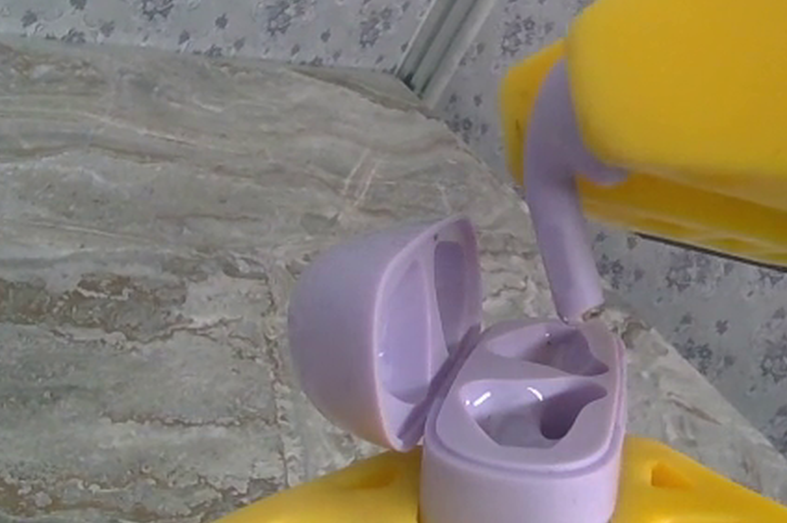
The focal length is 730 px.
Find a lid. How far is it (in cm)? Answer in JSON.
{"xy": [385, 312], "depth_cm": 7.4}
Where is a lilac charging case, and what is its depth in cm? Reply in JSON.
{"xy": [513, 405], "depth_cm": 8.2}
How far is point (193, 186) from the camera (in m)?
0.440
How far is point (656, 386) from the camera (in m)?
0.551
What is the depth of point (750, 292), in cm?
65.6
